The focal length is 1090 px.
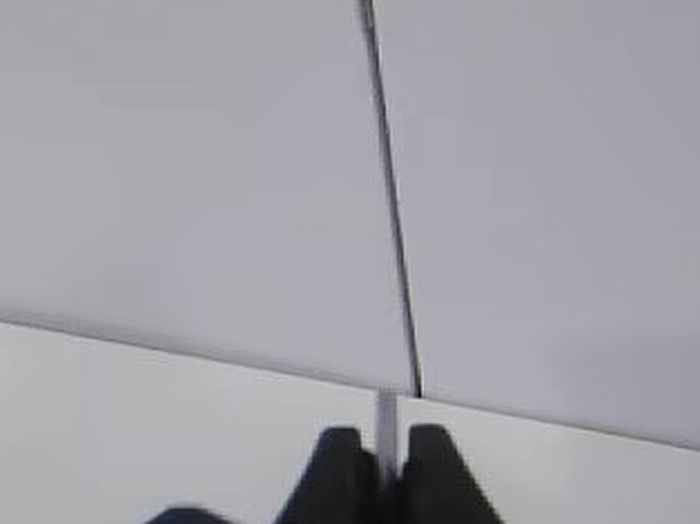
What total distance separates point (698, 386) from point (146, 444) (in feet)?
0.702

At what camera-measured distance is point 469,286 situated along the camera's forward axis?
39.7cm

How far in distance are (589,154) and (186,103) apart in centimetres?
14.4

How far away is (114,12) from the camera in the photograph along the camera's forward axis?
0.378 metres

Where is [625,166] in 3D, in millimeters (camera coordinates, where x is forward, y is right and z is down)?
(340, 86, -30)

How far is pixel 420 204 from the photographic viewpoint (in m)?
0.380

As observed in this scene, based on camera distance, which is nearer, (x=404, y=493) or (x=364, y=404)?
(x=404, y=493)

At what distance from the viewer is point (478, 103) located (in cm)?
34.5

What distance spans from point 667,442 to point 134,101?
23.5 cm

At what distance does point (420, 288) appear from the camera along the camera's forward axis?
1.332 ft

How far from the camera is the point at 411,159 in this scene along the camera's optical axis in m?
0.368

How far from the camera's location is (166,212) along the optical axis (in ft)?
1.419

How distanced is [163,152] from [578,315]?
0.164 metres

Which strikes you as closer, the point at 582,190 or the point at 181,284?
the point at 582,190

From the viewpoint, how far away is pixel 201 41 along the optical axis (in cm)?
37.1

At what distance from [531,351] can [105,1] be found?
0.196 m

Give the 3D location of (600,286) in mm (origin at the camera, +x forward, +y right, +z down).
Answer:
(374, 86, 8)

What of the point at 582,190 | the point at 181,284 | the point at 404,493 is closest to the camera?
the point at 404,493

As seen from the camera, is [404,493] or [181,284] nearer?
[404,493]

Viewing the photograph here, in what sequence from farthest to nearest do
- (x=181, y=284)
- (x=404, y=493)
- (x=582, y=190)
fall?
(x=181, y=284) → (x=582, y=190) → (x=404, y=493)

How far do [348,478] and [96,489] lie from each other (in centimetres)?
34.3

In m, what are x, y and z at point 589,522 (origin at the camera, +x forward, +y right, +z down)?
(0.378, 0.083, 0.091)

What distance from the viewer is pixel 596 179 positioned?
346 millimetres
